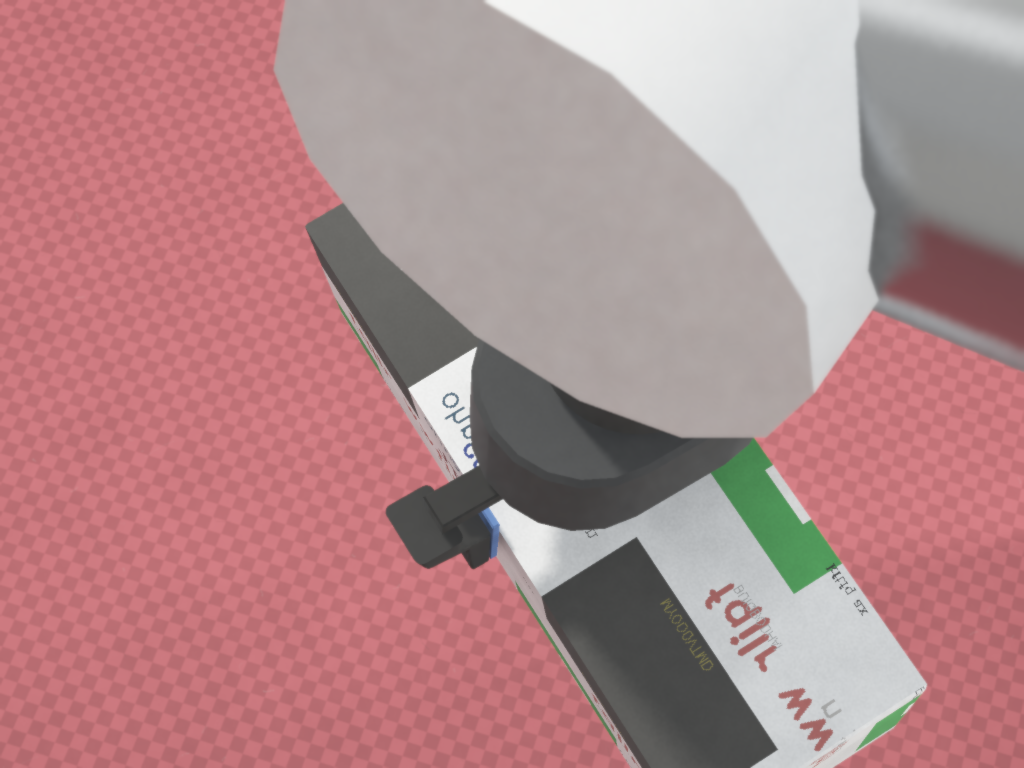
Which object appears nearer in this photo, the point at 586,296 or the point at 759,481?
the point at 586,296

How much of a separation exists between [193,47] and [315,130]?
1483 mm

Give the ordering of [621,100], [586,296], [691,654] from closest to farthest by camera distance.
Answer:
[621,100] → [586,296] → [691,654]

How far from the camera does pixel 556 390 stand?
1.461 feet

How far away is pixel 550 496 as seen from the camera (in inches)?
17.83

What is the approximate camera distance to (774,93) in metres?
0.258

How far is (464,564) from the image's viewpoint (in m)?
1.529

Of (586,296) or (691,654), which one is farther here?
(691,654)

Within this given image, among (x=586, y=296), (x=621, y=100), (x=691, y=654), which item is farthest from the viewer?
(x=691, y=654)

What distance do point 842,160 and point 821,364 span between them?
0.032 m

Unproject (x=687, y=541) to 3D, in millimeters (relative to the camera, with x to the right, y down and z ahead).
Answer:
(45, 41, 498)

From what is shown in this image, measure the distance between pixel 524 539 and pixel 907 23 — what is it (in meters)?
0.260

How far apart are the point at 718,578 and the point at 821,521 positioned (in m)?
1.071

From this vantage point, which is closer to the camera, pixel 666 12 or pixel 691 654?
pixel 666 12

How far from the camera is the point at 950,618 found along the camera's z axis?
4.952ft

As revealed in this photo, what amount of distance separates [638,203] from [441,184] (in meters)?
0.044

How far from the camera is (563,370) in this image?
33.2cm

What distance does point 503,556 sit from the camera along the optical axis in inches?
21.33

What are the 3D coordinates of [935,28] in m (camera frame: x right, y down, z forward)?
(0.057, -0.048, 0.260)

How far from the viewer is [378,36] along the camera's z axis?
0.279 metres

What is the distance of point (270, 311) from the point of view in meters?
1.630

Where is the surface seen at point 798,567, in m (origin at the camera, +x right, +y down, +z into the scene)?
(0.074, 0.047, 0.494)

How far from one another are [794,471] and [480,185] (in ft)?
4.247
